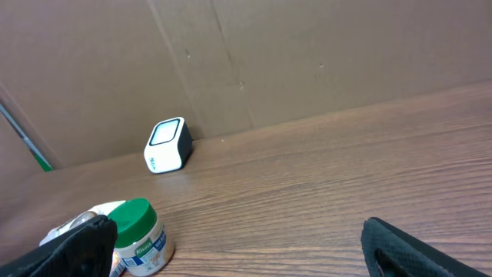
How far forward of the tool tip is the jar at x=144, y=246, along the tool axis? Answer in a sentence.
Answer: Counting only the direction the gripper points, the jar at x=144, y=246 is ahead of the jaw tips by 5.9 inches.
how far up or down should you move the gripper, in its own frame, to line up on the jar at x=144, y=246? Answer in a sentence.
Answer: The up/down move of the end effector in its own frame that lines it up with the jar at x=144, y=246 is 7.0 inches down.
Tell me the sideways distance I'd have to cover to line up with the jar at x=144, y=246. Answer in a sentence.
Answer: Relative to the jaws, the side-to-side position of the jar at x=144, y=246 is 4.9 inches to the left.
